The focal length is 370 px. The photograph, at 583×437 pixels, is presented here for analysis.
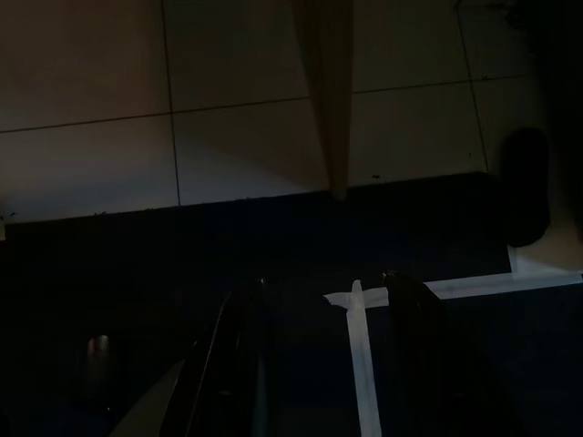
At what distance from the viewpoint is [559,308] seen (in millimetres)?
586

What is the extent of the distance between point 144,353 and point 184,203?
0.239 m

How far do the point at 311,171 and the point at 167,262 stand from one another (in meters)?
0.275

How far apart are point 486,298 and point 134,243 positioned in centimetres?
56.9

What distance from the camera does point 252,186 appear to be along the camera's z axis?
605mm

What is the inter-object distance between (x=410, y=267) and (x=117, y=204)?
1.594ft

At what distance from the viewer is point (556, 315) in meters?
0.584

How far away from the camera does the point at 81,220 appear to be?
1.936ft

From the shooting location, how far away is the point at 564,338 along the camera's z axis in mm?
579

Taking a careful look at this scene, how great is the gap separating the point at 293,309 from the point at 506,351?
33.9 cm

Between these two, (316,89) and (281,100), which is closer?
(316,89)

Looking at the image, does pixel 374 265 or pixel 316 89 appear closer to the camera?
pixel 316 89

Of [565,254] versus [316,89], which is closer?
[316,89]

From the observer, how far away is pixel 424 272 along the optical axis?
1.920 feet

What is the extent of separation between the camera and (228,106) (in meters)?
0.631

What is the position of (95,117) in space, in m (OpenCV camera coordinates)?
(-0.339, -0.169, 0.623)

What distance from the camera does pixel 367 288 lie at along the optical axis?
0.579 m

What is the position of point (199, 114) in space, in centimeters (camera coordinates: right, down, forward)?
(-16.2, -17.6, 62.7)

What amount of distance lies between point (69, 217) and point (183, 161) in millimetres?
203

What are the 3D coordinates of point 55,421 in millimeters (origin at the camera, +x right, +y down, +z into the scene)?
(-349, 298, 536)

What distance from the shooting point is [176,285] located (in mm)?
575
